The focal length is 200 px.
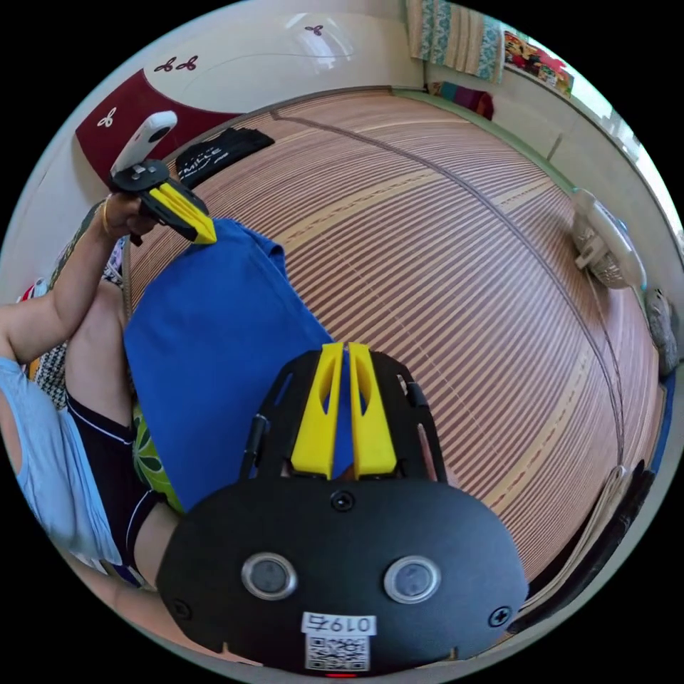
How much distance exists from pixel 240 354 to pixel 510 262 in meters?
0.53

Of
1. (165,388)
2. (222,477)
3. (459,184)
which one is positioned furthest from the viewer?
(459,184)

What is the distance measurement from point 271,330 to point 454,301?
28.9 centimetres

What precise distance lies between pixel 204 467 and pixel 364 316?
1.200ft

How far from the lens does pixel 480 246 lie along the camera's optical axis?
1.008ft

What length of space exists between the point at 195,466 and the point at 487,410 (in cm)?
48.9

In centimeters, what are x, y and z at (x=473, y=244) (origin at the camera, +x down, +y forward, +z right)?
(-19.8, 30.8, 25.7)

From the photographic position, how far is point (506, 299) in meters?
0.28

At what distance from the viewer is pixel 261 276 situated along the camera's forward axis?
30.3cm

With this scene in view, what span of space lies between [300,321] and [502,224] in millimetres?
506

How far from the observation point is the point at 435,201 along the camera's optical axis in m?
0.34

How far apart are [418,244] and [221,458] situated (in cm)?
49.0

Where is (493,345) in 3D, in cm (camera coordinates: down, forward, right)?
(-0.3, 26.5, 24.4)

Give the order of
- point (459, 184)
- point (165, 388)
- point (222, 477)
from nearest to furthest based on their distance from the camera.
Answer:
1. point (222, 477)
2. point (165, 388)
3. point (459, 184)

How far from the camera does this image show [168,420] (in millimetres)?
277

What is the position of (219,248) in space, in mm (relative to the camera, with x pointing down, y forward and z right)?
(-195, 322, -240)

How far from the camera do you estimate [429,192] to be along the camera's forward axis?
0.34 m

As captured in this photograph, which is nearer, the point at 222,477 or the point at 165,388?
the point at 222,477

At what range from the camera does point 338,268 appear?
30.9 centimetres

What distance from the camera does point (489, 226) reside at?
31.9 centimetres

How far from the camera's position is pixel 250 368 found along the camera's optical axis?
27.9 centimetres

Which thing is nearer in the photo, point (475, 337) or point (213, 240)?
point (475, 337)
